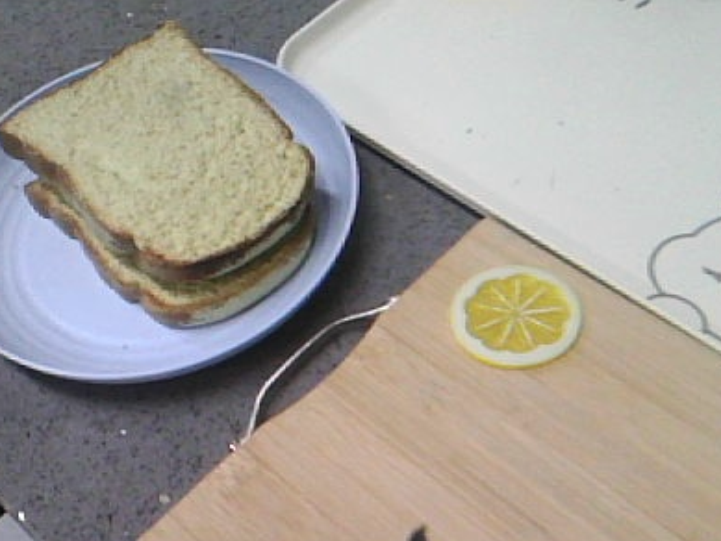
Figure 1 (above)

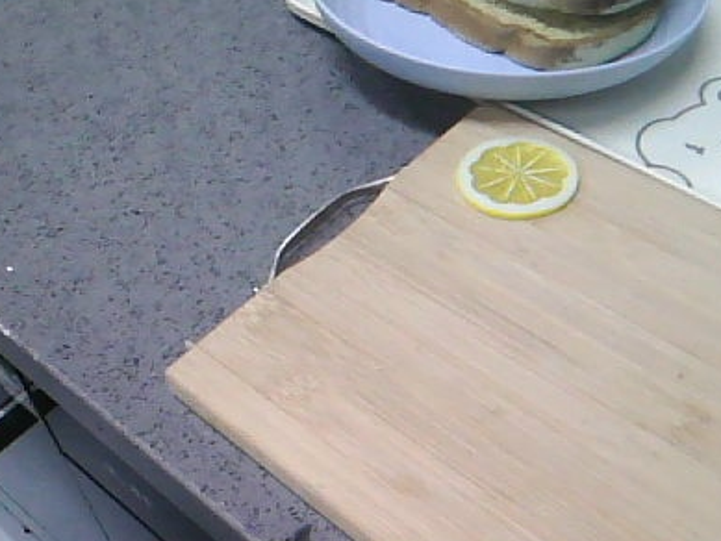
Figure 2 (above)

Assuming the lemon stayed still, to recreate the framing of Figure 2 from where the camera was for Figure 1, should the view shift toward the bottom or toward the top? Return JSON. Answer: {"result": "toward the bottom"}
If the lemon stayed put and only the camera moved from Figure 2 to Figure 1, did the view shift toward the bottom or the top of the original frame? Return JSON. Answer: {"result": "the top"}
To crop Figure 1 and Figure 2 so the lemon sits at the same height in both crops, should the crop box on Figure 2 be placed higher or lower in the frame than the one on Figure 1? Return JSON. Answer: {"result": "higher"}
